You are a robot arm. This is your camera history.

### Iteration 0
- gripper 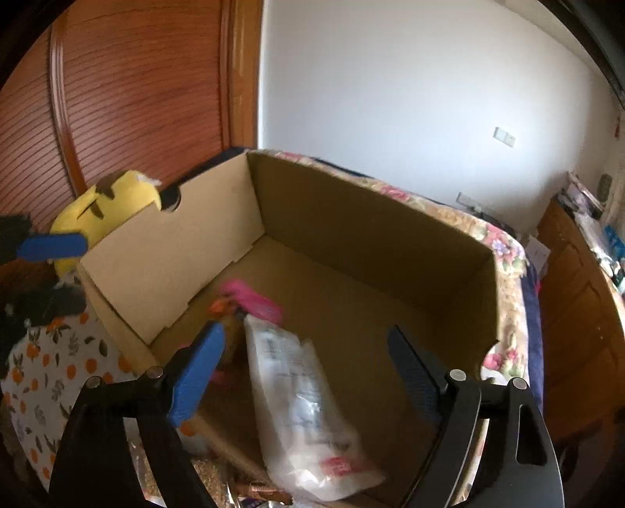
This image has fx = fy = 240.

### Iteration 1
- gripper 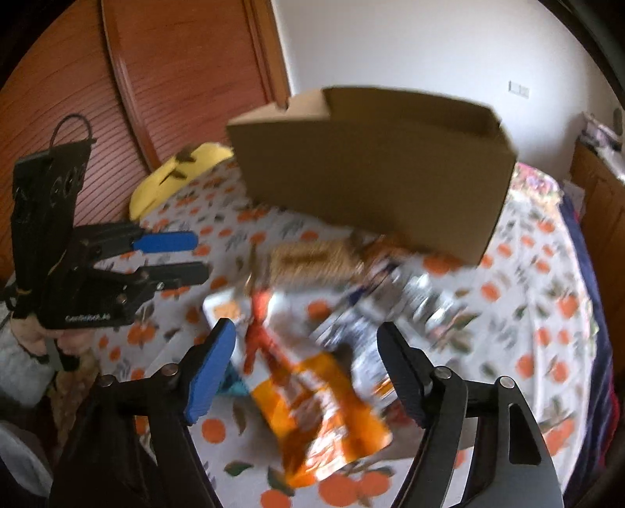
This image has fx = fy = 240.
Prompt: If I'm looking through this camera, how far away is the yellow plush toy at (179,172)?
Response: ~62.2 centimeters

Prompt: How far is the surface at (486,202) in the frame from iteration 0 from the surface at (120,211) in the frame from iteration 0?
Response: ~210.6 centimeters

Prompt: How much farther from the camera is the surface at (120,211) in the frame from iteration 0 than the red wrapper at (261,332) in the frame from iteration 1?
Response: 27.1 centimeters

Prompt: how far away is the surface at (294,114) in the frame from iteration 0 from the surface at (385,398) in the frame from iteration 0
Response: ~204.7 centimeters

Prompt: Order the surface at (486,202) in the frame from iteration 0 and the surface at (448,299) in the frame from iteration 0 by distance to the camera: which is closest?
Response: The surface at (448,299) in the frame from iteration 0

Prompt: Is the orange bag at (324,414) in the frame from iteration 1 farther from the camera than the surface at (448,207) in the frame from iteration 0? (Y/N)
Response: N

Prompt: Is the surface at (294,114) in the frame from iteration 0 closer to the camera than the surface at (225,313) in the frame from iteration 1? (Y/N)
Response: N

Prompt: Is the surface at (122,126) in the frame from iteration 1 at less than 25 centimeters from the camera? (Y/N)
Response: N

